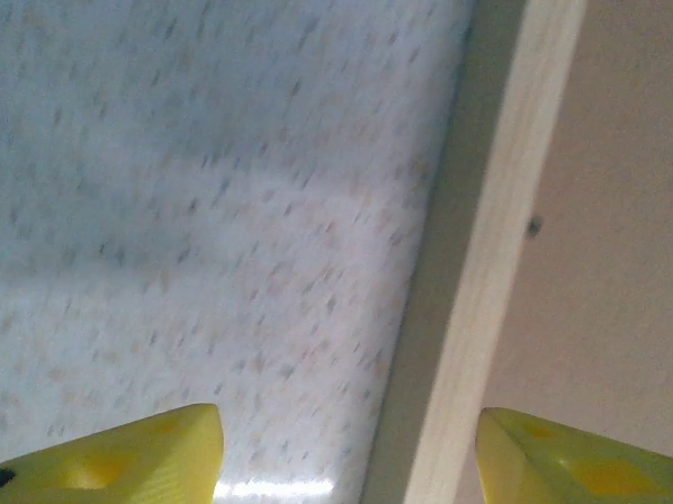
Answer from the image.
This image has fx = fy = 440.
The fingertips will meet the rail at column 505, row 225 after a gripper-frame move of 44 millimetres right, 28 millimetres up and 48 millimetres forward.
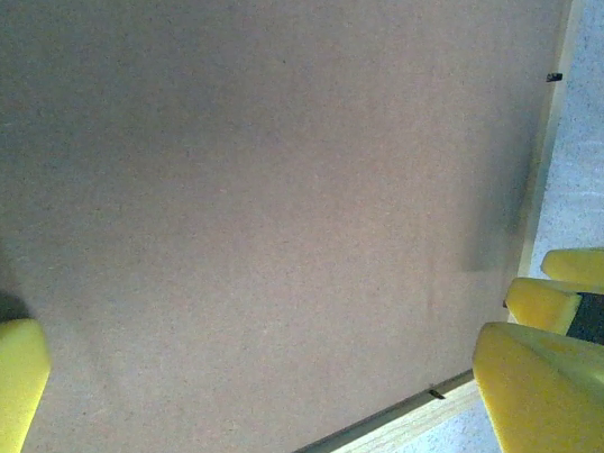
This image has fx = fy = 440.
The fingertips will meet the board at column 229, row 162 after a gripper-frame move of 8 millimetres left, 22 millimetres up and 46 millimetres forward.
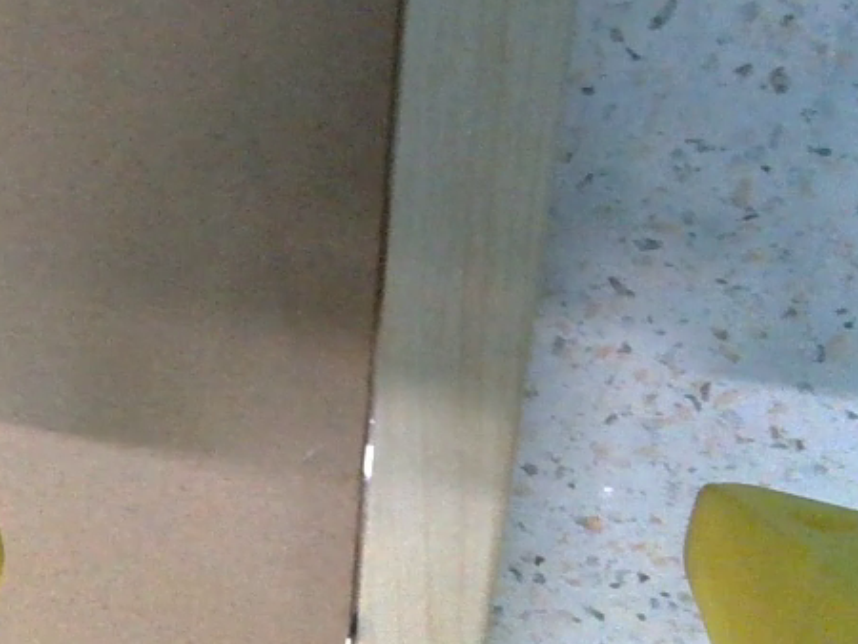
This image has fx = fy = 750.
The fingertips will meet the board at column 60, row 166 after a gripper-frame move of 45 millimetres left, 31 millimetres up and 46 millimetres forward.
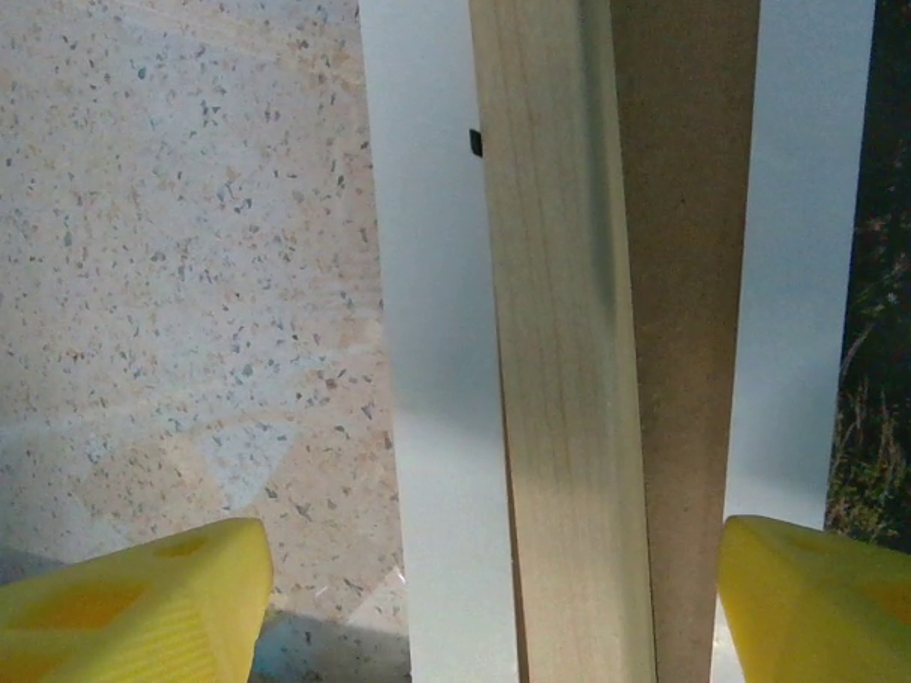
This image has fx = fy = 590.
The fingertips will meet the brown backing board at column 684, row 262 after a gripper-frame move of 36 millimetres right, 35 millimetres up and 34 millimetres forward.
